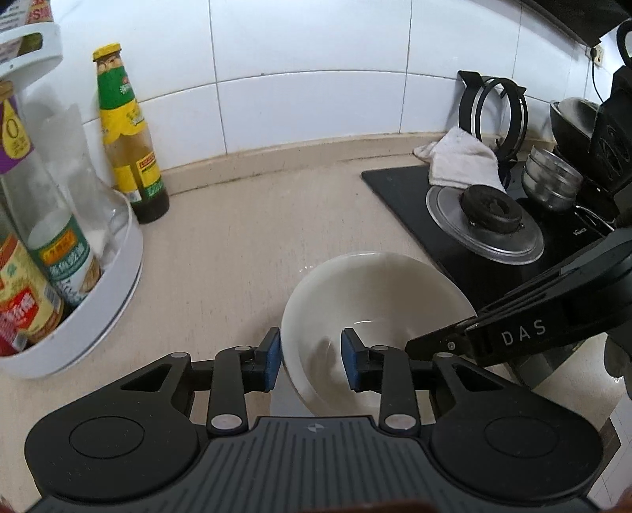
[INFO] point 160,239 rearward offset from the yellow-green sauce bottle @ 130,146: 62 mm
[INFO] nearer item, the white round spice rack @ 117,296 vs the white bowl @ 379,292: the white bowl
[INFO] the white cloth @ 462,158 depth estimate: 476 mm
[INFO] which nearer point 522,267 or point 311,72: point 522,267
